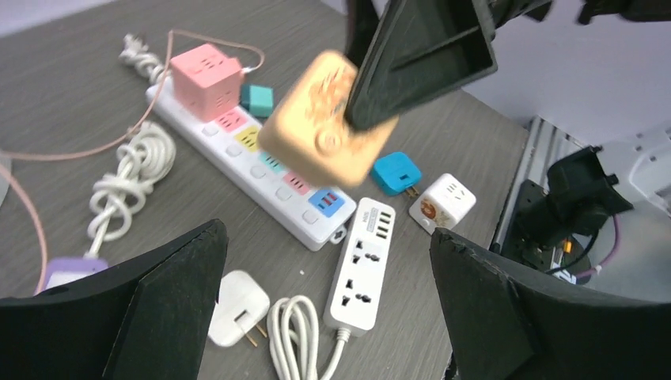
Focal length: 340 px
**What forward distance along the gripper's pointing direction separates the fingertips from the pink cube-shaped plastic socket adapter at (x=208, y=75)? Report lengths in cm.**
27.4 cm

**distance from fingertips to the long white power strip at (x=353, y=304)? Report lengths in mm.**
228 mm

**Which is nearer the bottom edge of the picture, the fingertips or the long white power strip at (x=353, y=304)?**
the long white power strip at (x=353, y=304)

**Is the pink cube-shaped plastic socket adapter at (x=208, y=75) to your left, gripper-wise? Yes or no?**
yes

